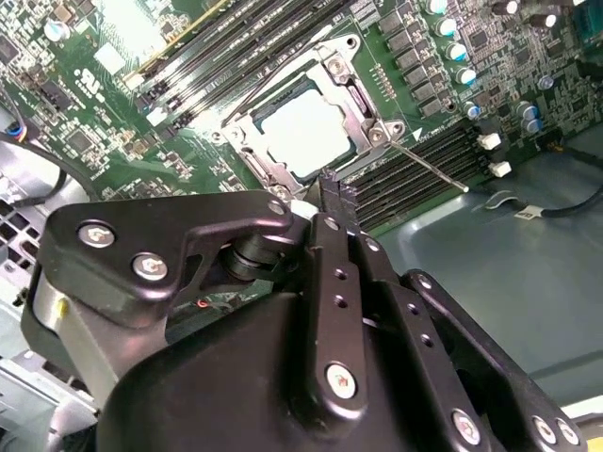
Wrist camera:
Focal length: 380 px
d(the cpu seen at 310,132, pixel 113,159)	12.7 centimetres
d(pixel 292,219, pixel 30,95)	20.0 centimetres
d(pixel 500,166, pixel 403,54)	8.6 centimetres
